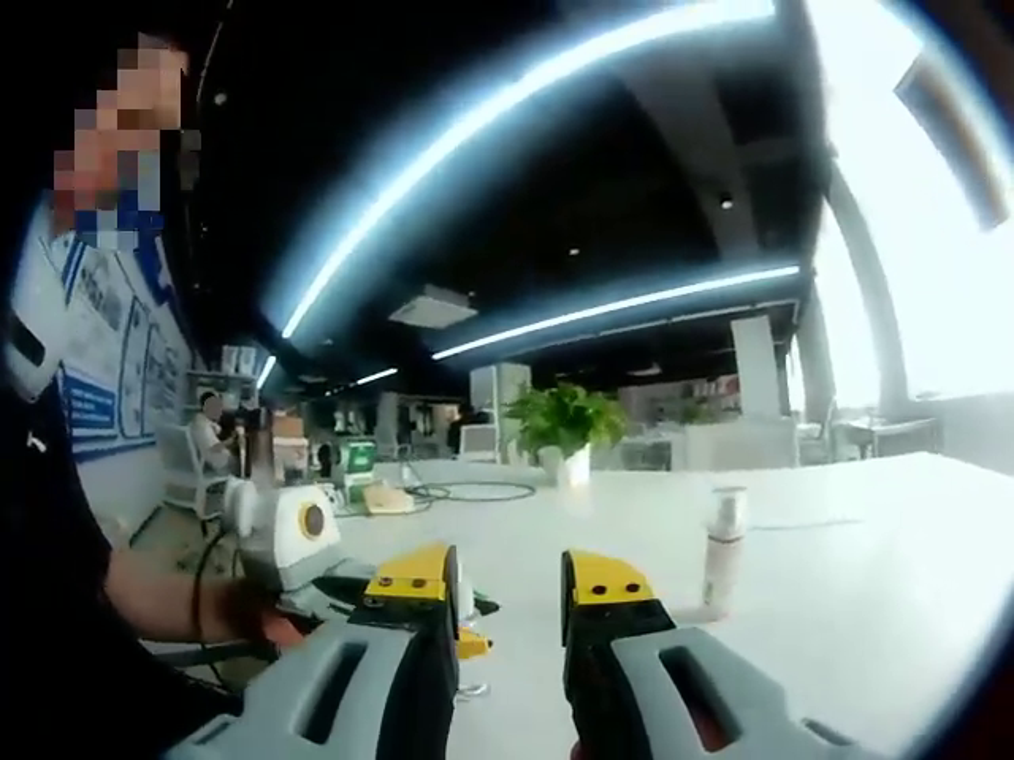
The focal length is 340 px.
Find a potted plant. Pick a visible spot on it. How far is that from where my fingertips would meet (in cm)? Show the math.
Where the fingertips would meet: pixel (550, 528), depth ≈ 12.8 cm
Potted plant: pixel (564, 418), depth ≈ 92.5 cm
Ahead = object depth - fingertip depth = 92.5 - 12.8 = 79.7 cm
Right of the fingertips ≈ 10.6 cm
Down from the fingertips ≈ 2.1 cm
Distance = √(ahead² + right² + down²) = √(79.7² + 10.6² + 2.1²) = 80.4 cm
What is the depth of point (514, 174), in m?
2.129
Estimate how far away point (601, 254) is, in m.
3.102
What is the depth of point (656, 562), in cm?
37.3
